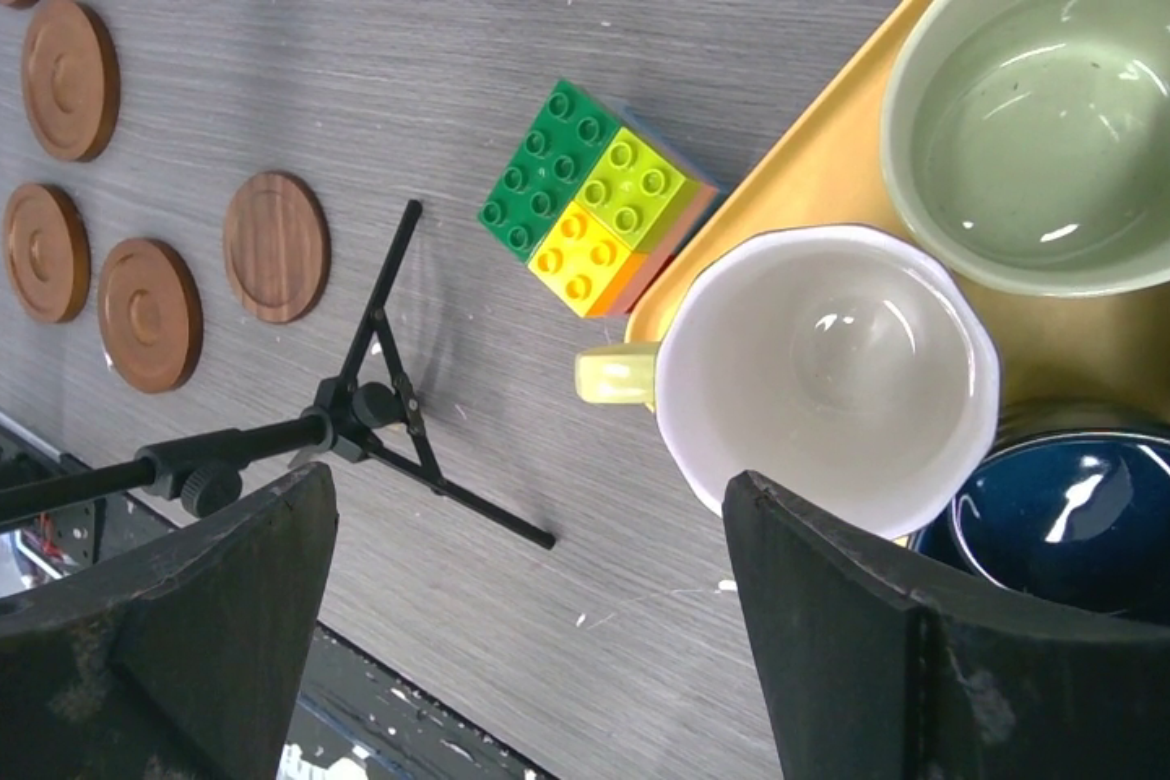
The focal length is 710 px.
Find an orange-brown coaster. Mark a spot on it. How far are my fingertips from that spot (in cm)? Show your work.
Where the fingertips would meet: pixel (528, 484), depth ≈ 14.9 cm
Orange-brown coaster: pixel (275, 239), depth ≈ 42.1 cm
Forward = object depth - fingertip depth = 42.1 - 14.9 = 27.2 cm
Right of the fingertips ≈ -15.7 cm
Down from the fingertips ≈ -11.4 cm
Distance = sqrt(forward^2 + right^2 + down^2) = sqrt(27.2^2 + (-15.7)^2 + (-11.4)^2) = 33.4 cm
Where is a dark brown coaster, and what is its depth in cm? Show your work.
Pixel: (41, 228)
Opposite edges: (47, 186), (47, 322)
Span in pixels = 322 - 186 = 136 px
Actual span ≈ 10.6 cm
Distance from the camera = focal length * actual span / span in pixels = 710 * 10.6 / 136 = 55.3 cm
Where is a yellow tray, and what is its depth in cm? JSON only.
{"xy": [1094, 348], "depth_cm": 23.5}
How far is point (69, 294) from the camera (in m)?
0.54
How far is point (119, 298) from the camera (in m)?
0.51
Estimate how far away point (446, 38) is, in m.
0.35
